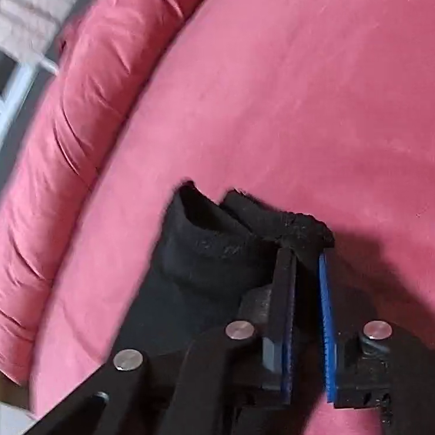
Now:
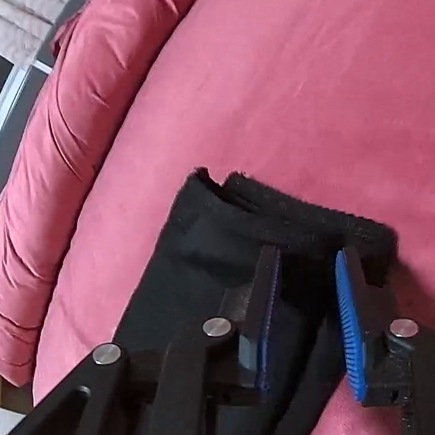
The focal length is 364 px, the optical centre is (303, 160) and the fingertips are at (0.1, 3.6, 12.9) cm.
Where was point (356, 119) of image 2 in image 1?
[354, 136]
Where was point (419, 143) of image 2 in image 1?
[416, 166]
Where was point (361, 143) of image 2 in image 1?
[358, 163]
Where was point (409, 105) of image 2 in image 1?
[407, 126]
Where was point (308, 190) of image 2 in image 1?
[305, 207]
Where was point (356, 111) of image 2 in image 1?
[354, 128]
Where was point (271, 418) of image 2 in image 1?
[267, 430]
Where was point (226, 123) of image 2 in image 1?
[227, 133]
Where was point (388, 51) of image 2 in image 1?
[388, 67]
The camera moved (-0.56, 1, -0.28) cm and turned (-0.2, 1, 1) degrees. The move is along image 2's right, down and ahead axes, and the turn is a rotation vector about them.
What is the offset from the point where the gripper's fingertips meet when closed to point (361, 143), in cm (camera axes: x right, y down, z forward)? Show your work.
In image 1: (358, 163)
Lens distortion: small
Without the rotation = (358, 163) rotated by (0.2, -1, -1) degrees = (352, 161)
Disparity in y = 161 - 143 = 18 px
Pixels from centre = 161 - 160 = 1 px
Depth = (focal length × move down - pixels from centre × move ahead) / disparity = (364 × 1 - 1 × (-0.28)) / 18 = (364 - (-0.28)) / 18 = 364.28 / 18 = 20.2 cm
Right of the camera = (x - centre x) × depth / focal length = (361 - 303) × 20.2 / 364 = 3.2 cm
Down from the camera = (y - centre y) × depth / focal length = (143 - 160) × 20.2 / 364 = -0.9 cm
Offset = (right, down, depth) - fingertips = (3.2, -0.9, 20.2) - (0.1, 3.6, 12.9) = (3.1, -4.5, 7.3) cm
If I closed now, would that point be between the fingertips? no
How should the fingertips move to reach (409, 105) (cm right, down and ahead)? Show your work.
In image 1: (407, 126)
Lens distortion: too large to triangulate
Depth ≈ 18.1 cm
Right of the camera ≈ 5.5 cm
Down from the camera ≈ -2.9 cm
Offset = (right, down, depth) - fingertips = (5.5, -2.9, 18.1) - (0.1, 3.6, 12.9) = (5.4, -6.5, 5.2) cm
If I closed now, would that point be between the fingertips? no
